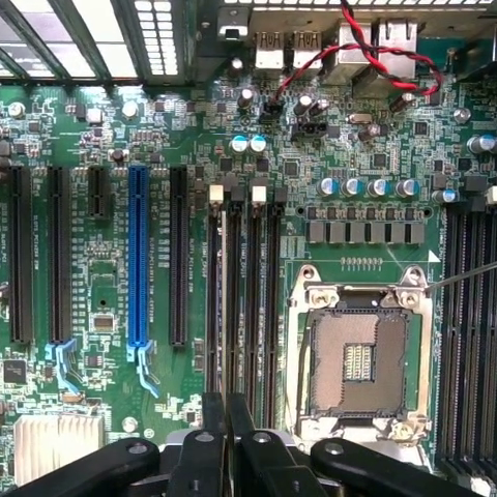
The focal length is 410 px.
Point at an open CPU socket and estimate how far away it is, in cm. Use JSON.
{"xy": [359, 356], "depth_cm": 21.7}
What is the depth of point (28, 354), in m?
0.218
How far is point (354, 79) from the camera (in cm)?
20.5
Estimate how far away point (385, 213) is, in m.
0.213
